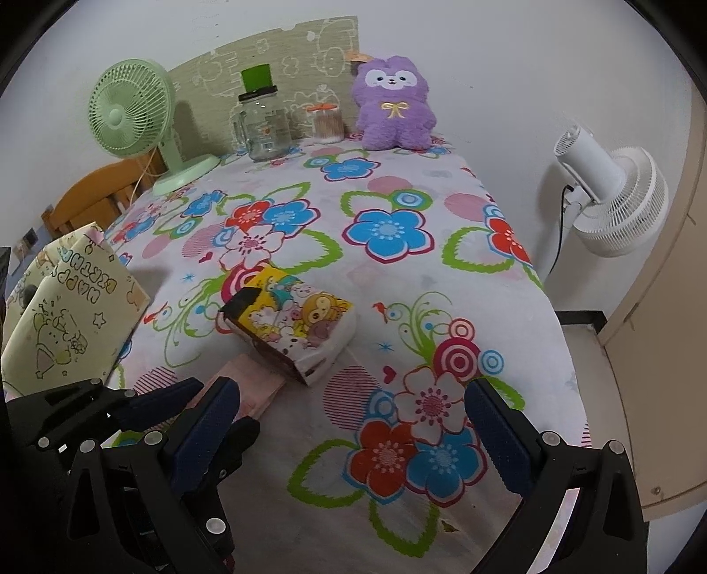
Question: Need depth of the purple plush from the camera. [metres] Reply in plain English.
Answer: Around 0.347 metres.

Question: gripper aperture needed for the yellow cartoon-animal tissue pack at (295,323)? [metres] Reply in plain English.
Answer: About 0.050 metres across.

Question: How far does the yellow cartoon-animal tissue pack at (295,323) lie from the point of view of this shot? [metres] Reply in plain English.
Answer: About 0.148 metres from the camera.

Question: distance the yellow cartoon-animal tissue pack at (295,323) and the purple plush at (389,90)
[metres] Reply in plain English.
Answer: That's roughly 0.423 metres.

